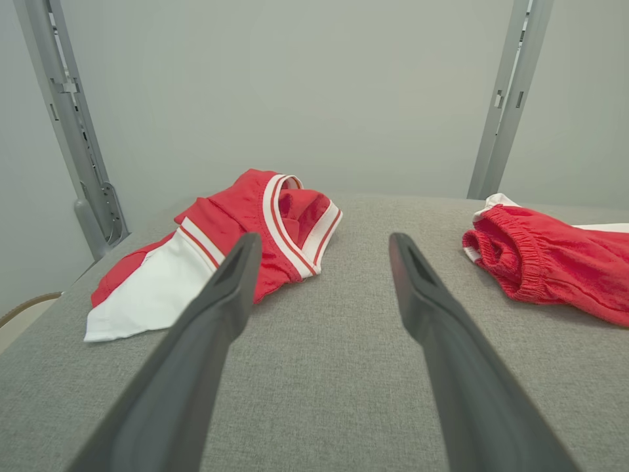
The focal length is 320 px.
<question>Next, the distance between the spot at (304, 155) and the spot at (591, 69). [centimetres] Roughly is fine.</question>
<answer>65 cm</answer>
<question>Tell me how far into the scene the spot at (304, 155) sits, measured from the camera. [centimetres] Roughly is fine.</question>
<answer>80 cm</answer>
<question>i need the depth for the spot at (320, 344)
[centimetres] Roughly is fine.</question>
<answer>26 cm</answer>
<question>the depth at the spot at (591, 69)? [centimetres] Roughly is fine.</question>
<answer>65 cm</answer>
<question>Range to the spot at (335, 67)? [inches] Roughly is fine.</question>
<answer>27 in</answer>
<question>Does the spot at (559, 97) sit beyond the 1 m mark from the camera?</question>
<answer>no</answer>
